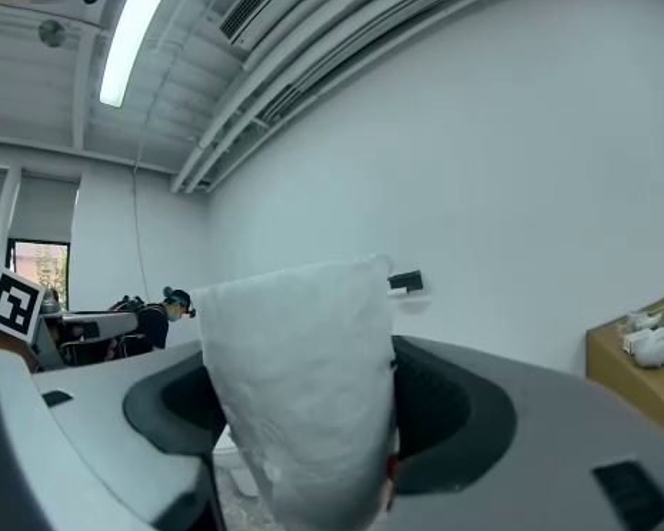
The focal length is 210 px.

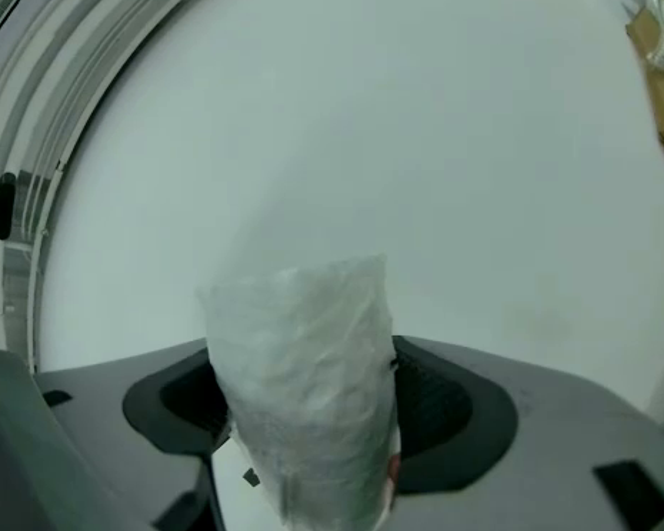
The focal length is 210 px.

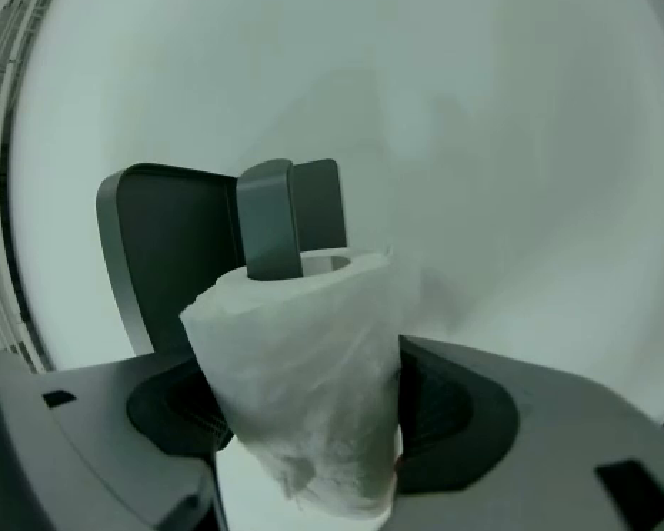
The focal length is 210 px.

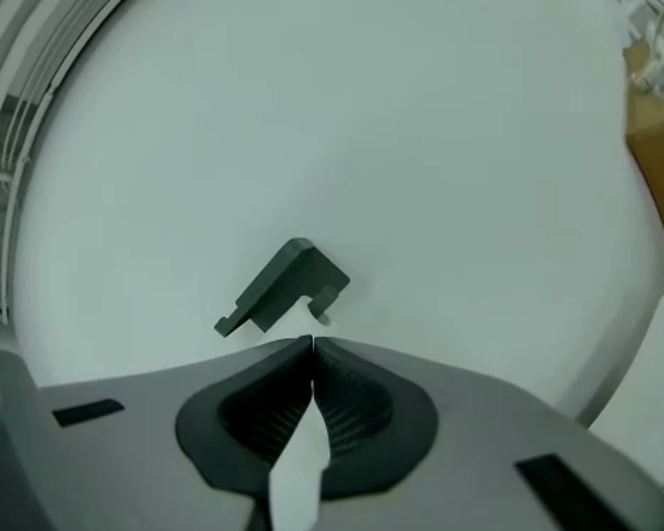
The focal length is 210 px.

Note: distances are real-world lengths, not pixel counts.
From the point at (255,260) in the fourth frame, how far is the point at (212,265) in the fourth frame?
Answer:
0.090 m.
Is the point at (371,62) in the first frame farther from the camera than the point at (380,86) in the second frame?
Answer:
Yep.
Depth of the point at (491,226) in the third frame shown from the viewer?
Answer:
0.143 m.
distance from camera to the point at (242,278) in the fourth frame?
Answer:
0.361 m.
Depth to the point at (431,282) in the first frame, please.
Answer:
1.103 m.
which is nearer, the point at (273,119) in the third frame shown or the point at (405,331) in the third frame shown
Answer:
The point at (273,119) in the third frame shown.
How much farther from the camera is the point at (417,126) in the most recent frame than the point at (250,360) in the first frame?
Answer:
0.232 m.
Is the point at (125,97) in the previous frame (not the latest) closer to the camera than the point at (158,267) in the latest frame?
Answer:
Yep.
